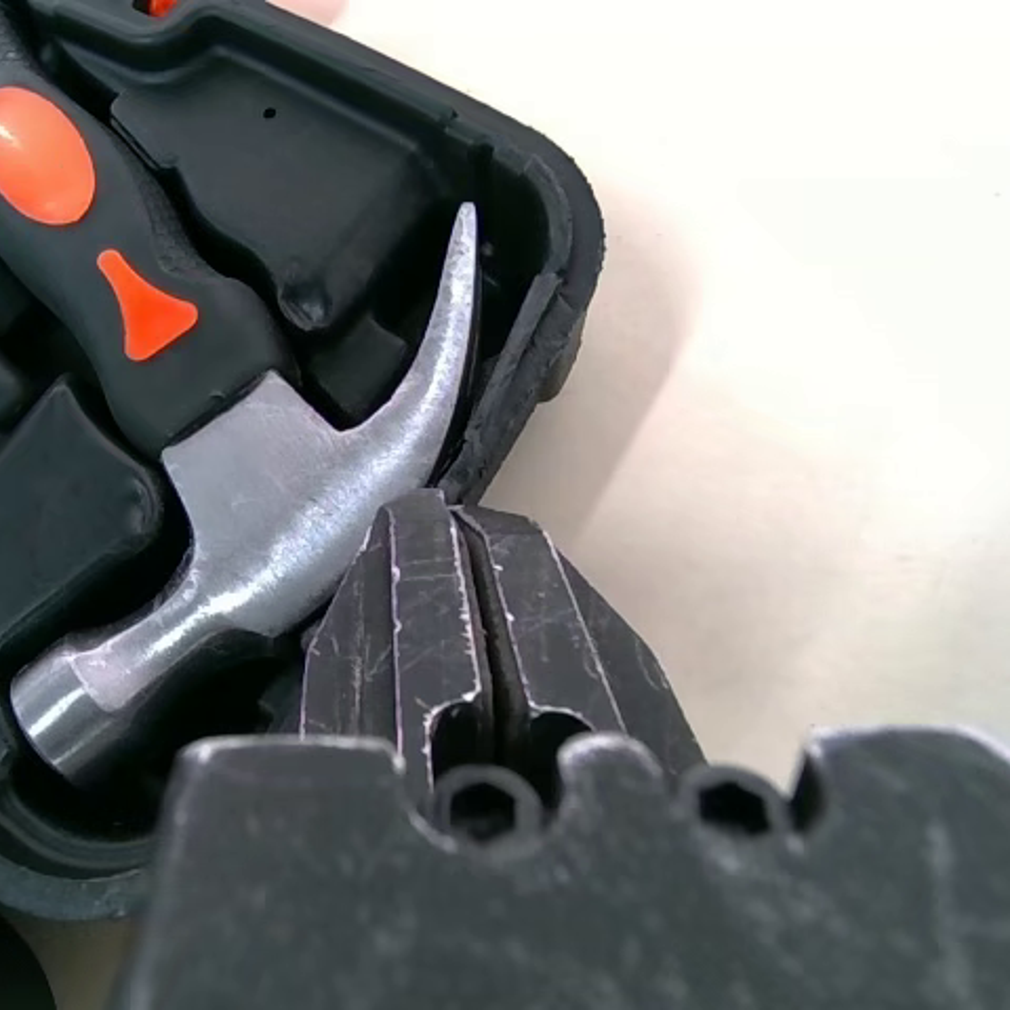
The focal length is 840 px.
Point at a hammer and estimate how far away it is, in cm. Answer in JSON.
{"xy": [280, 493], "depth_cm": 12.1}
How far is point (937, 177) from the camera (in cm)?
14.0
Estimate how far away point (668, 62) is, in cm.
15.5
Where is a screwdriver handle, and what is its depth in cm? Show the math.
Position in the image: (173, 335)
Edge pixels: (17, 274), (148, 172)
Span in pixels = sqrt((148 - 17)**2 + (274 - 172)**2) = 166 px
Real span ~ 2.8 cm
Distance = focal length * real span / span in pixels = 840 * 2.8 / 166 = 14.2 cm
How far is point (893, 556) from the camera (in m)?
0.120
